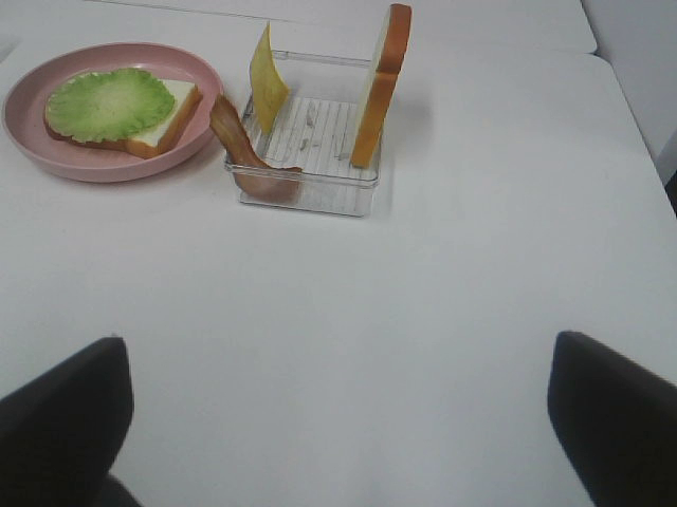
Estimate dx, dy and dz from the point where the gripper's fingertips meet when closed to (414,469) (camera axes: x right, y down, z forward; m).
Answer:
(0.048, 0.119, 0.218)

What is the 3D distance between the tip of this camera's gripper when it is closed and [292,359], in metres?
0.272

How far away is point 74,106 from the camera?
0.514 m

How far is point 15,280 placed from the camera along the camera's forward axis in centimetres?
41.7

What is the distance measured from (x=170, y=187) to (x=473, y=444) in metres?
0.336

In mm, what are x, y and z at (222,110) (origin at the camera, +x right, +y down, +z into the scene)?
(-96, -103, 442)

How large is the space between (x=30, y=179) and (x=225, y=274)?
216 mm

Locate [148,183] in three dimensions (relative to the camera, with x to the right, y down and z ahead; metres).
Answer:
(-0.176, -0.047, 0.494)

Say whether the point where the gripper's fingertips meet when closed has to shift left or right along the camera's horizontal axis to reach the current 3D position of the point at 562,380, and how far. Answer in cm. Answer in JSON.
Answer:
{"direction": "right", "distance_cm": 4.8}

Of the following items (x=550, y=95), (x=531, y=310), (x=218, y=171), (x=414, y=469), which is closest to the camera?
(x=414, y=469)

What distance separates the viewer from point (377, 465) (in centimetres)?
33.9

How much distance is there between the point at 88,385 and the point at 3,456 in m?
0.024

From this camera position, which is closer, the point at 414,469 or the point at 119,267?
the point at 414,469

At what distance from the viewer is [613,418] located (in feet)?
0.321

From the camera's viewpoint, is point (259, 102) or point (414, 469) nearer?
point (414, 469)

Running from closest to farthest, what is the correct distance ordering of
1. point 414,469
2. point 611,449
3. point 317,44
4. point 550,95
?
point 611,449
point 414,469
point 550,95
point 317,44

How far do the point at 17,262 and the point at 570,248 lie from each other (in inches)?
18.19

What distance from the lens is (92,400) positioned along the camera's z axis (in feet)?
0.335

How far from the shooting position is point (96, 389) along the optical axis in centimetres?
10.3

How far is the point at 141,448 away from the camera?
340 millimetres

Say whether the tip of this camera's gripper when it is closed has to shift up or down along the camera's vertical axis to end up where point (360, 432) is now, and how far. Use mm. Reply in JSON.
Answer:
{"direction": "down", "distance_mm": 100}

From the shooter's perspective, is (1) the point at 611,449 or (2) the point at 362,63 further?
(2) the point at 362,63

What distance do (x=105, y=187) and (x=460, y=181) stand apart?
33.4cm

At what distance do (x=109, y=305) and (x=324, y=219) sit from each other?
18.9cm

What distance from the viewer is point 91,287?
0.416 metres

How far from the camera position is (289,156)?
525 millimetres

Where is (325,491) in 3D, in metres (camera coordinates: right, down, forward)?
(-0.008, 0.158, 0.328)
